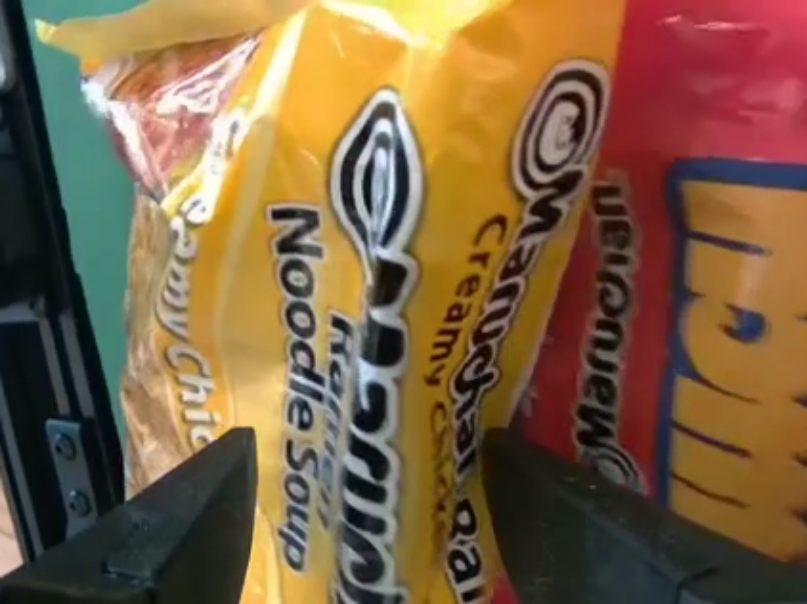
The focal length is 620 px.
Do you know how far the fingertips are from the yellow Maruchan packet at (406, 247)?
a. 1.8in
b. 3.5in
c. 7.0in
a.
